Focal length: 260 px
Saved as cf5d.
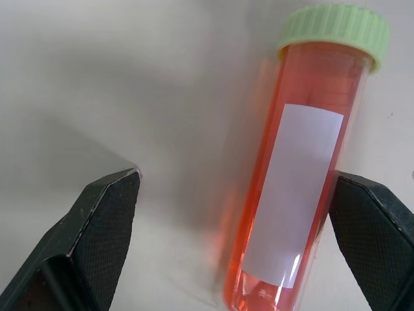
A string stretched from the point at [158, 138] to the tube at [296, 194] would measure 5.3 cm.
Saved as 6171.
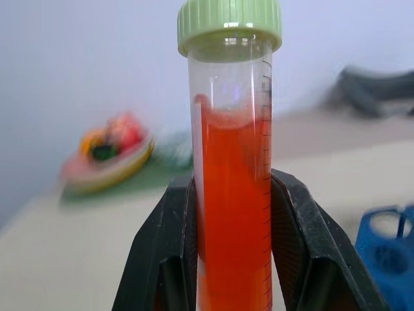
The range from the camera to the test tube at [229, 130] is 7.2 cm.
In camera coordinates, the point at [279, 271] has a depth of 7.9 cm.
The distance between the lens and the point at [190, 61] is 7.6 cm.
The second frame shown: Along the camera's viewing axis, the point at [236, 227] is 7.6 cm out.
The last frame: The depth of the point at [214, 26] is 6.3 cm.
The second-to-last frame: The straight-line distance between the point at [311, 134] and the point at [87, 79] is 8.1 cm.
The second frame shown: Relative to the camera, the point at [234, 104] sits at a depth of 7.1 cm.
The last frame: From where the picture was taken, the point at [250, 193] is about 7.5 cm away.
